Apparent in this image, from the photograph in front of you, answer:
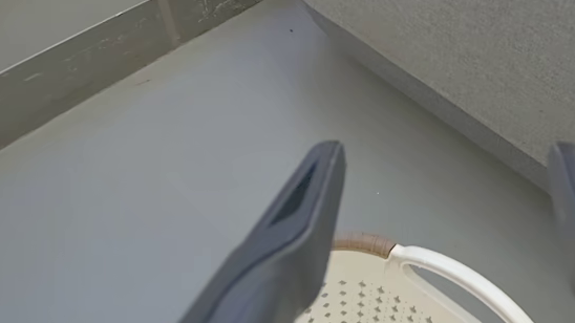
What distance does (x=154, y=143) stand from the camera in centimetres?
53.9

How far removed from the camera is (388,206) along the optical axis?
478 mm

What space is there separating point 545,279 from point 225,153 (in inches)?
12.69

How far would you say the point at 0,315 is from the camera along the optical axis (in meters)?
0.454

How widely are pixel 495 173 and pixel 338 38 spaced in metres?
0.209

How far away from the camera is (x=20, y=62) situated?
19.94 inches

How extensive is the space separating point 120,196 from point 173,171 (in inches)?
1.90

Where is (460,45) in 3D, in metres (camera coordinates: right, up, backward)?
(0.124, 0.085, -0.355)

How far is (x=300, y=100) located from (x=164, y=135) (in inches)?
5.37

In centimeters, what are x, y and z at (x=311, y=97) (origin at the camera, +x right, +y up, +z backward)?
(2.5, 7.0, -56.1)

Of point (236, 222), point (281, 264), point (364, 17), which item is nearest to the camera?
point (281, 264)

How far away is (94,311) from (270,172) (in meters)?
0.177

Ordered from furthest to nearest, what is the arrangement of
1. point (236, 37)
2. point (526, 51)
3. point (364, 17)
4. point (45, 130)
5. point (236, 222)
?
1. point (236, 37)
2. point (45, 130)
3. point (236, 222)
4. point (364, 17)
5. point (526, 51)

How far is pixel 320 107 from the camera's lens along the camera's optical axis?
21.76 inches

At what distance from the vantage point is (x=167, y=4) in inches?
22.37

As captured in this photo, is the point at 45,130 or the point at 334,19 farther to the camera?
the point at 45,130

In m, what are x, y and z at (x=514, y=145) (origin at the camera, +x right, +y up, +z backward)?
(0.178, 0.012, -0.380)

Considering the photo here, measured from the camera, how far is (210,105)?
0.563 meters

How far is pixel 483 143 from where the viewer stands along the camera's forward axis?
1.423ft

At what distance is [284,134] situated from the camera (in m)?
0.534

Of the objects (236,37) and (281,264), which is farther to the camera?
(236,37)

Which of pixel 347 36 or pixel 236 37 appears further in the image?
pixel 236 37

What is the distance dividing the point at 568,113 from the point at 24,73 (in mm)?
461
